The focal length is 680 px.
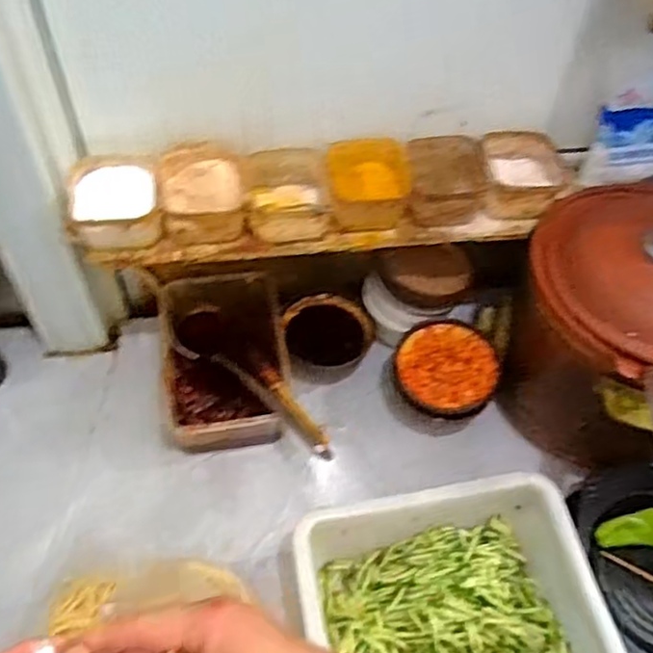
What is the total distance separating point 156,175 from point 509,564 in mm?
500

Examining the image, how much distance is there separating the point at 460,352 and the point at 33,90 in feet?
1.629

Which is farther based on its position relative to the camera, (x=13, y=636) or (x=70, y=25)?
(x=13, y=636)

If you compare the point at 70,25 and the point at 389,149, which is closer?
the point at 70,25

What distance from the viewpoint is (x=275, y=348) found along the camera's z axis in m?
0.781

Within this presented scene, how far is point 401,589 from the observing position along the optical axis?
25.37 inches

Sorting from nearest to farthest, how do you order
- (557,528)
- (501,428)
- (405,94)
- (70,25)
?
1. (70,25)
2. (557,528)
3. (405,94)
4. (501,428)

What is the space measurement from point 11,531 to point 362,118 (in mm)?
548

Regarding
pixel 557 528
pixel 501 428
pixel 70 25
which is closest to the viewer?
pixel 70 25

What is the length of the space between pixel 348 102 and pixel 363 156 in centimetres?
6.6

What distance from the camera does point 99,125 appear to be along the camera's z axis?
64.3 cm

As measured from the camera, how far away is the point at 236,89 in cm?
65.8

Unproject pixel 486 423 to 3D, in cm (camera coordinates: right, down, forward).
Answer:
(18.9, 11.3, 80.0)

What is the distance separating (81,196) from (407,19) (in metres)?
0.367

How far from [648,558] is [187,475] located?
19.01 inches

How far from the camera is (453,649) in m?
0.620

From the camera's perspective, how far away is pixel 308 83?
674 millimetres

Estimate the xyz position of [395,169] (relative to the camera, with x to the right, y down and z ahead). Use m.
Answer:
(0.071, -0.160, 0.683)

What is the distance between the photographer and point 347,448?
0.799 m

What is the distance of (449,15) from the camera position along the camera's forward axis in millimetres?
670

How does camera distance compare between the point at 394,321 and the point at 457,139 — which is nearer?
the point at 457,139

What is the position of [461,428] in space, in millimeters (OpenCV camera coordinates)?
(156, 116, 786)

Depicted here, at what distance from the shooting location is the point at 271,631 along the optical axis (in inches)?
14.66
